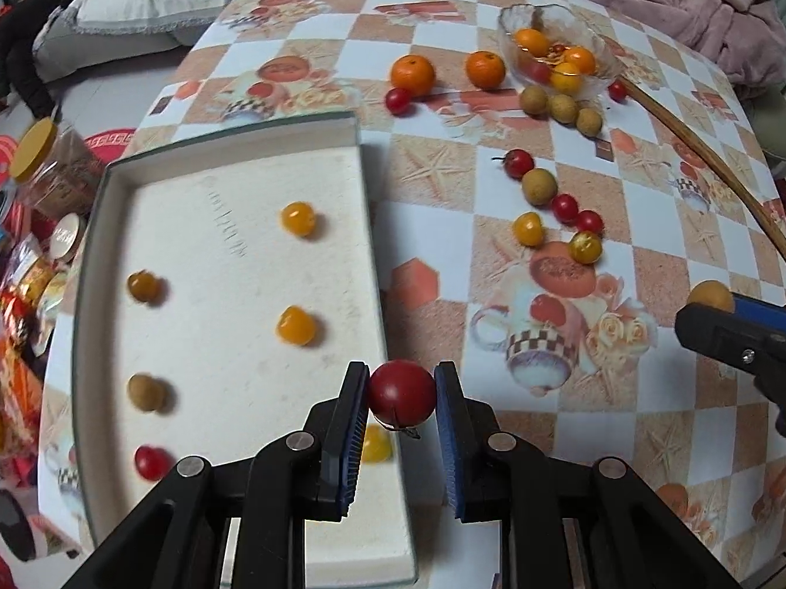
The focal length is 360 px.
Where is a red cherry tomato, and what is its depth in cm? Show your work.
Pixel: (403, 393)
Edges: (402, 359), (402, 428)
Size in the image = 428 − 359 = 69 px
Real size ≈ 2.2 cm
Depth = focal length × real size / size in the image = 360 × 2.2 / 69 = 11.5 cm
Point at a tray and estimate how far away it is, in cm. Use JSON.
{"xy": [188, 210], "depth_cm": 23.1}
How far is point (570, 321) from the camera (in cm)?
22.0
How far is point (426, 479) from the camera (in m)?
0.186
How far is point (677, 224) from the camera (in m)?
0.252
